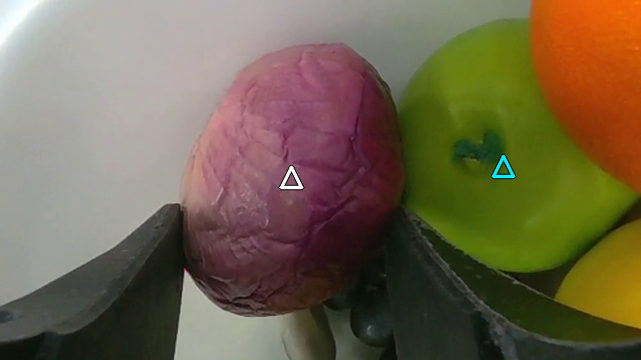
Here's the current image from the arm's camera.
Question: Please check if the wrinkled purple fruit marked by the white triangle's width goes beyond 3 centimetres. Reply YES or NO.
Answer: YES

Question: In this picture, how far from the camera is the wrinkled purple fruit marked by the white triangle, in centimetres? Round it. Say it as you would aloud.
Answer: Twelve centimetres

